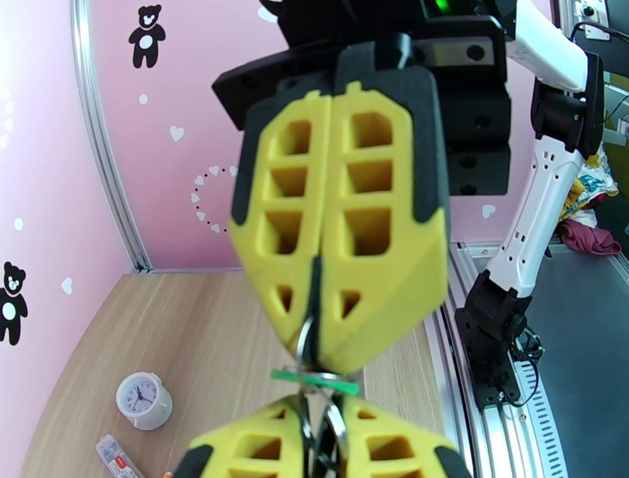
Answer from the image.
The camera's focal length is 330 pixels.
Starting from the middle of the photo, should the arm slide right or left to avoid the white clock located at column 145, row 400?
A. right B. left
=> A.
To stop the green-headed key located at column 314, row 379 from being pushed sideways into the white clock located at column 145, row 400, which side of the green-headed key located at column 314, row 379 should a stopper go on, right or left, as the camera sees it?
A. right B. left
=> B.
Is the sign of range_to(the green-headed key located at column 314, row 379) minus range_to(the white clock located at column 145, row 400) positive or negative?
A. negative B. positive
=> A.
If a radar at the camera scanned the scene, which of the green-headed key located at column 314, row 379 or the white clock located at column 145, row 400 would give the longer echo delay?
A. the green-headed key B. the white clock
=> B.
